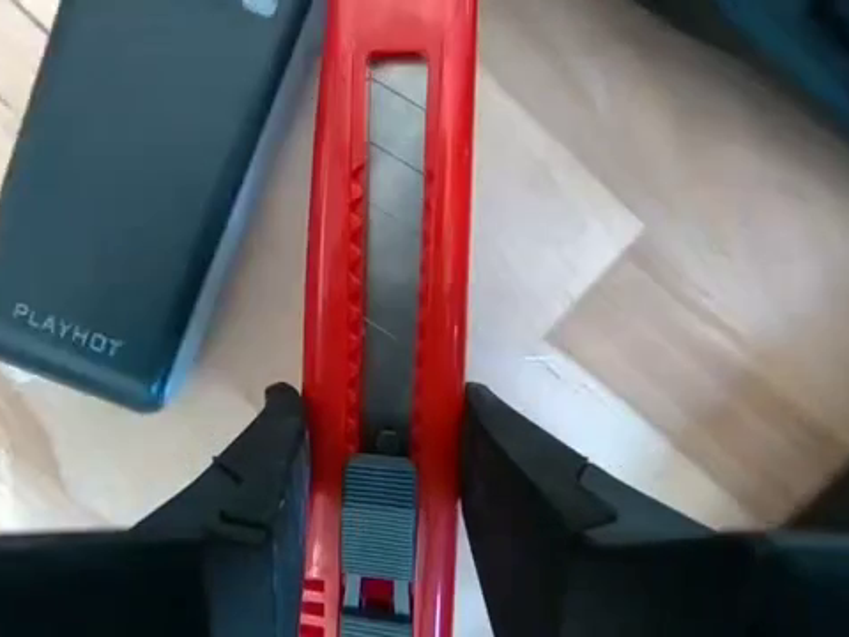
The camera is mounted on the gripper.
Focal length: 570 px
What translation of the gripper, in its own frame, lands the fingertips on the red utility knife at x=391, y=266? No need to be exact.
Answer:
Left: 0 centimetres, up: 3 centimetres, forward: 1 centimetre
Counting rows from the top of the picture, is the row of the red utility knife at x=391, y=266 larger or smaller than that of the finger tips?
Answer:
Smaller
